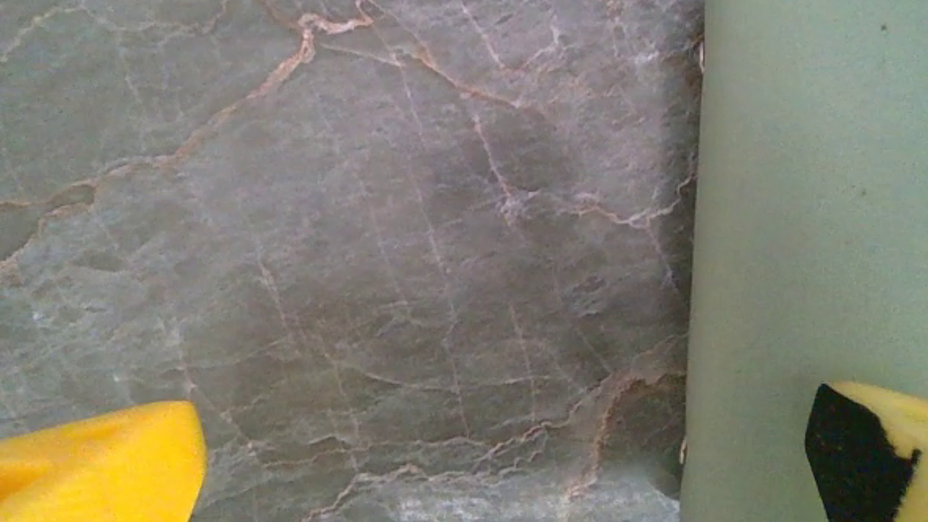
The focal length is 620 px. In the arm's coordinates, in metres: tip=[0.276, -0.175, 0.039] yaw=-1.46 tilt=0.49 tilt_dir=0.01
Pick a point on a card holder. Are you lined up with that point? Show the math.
Card holder: at (850, 233)
Where the gripper would land: (498, 366)
Gap right in the image ≈ 0.057 m
Gap up in the image ≈ 0.026 m
Image right, in the arm's axes = (cos(yaw), sin(yaw)) = (cos(-1.46), sin(-1.46)) = (0.111, -0.994)
Image up, in the arm's axes = (-sin(yaw), cos(yaw)) = (0.994, 0.111)
Move = gap right × image right + gap up × image up = 0.057 × (0.111, -0.994) + 0.026 × (0.994, 0.111) = (0.032, -0.054) m
New position = tip + move = (0.276, -0.175) + (0.032, -0.054) = (0.308, -0.229) m
Distance to move = √(0.032² + (-0.054)²) = 0.063 m
Lined up (within 0.02 m)? 0.063 ≥ 0.02, so no
